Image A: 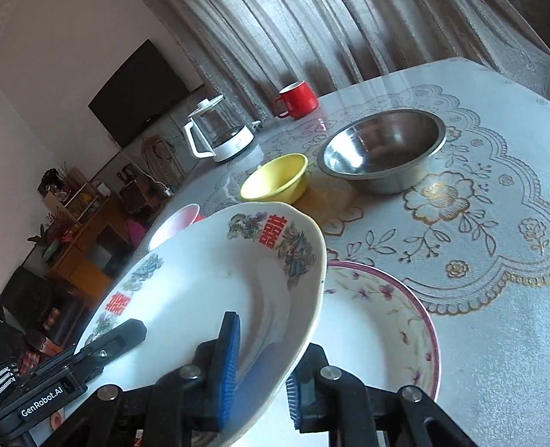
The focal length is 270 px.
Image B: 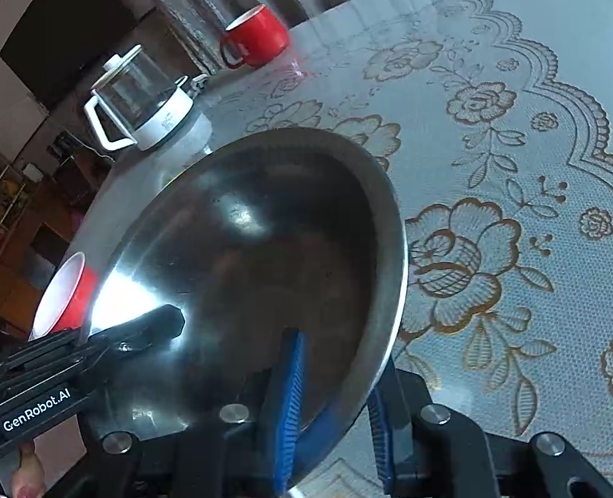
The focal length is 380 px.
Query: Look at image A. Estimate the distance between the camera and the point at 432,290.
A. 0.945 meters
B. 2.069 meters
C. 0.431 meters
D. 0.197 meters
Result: D
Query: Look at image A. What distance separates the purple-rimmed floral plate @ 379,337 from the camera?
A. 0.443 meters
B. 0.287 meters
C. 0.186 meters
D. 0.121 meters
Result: C
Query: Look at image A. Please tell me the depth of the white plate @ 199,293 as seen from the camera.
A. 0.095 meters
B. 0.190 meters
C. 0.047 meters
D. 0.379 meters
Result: B
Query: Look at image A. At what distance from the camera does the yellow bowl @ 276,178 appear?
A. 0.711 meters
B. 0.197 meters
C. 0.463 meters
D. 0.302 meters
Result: C
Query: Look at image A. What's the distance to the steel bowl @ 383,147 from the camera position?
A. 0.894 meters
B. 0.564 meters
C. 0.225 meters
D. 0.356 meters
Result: D
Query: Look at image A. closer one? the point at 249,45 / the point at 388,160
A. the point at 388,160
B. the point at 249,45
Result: A
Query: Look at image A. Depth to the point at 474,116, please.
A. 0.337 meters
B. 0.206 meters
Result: A
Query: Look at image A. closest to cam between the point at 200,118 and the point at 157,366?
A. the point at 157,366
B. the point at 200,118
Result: A
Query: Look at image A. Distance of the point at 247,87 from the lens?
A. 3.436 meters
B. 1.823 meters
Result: B
